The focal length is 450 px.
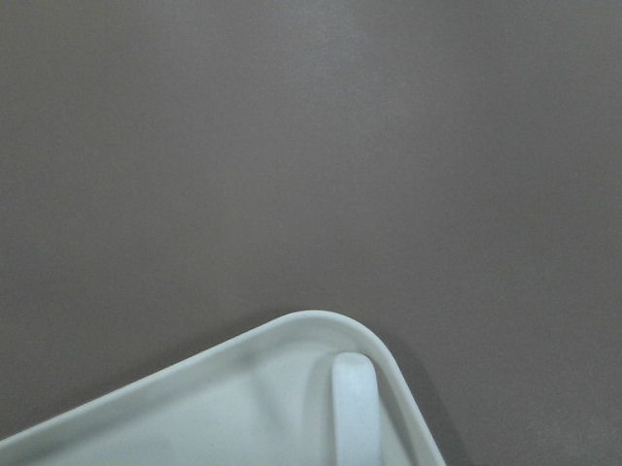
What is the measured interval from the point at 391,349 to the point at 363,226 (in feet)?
0.179

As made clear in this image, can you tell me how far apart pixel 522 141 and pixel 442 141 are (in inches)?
1.59

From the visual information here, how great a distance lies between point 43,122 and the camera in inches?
8.11

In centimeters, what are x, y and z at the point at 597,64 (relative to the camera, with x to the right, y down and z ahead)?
(15.3, -9.2, 24.0)

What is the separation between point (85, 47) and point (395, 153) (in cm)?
15.9

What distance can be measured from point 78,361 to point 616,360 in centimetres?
22.4

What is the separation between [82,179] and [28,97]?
5.1 cm

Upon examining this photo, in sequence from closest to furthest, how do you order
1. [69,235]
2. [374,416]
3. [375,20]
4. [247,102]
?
[374,416]
[69,235]
[247,102]
[375,20]

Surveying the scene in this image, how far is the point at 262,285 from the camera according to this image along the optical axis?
0.191 metres

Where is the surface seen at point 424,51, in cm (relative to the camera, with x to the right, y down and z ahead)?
(5.8, -9.5, 23.4)

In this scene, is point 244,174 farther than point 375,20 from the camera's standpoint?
No

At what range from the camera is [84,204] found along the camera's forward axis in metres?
0.196

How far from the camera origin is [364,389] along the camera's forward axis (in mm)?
173

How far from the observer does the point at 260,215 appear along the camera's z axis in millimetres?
201

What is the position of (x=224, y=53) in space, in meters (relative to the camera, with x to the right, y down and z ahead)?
(-0.043, -0.090, 0.224)

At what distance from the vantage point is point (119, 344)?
18.0cm

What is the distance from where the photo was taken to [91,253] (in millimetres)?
190

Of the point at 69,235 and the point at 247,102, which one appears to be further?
the point at 247,102

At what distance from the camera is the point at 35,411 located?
17.0 centimetres

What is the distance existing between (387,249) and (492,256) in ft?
0.157

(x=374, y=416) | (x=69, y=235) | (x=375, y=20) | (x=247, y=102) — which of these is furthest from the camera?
(x=375, y=20)

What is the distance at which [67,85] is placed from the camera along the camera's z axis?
212 mm
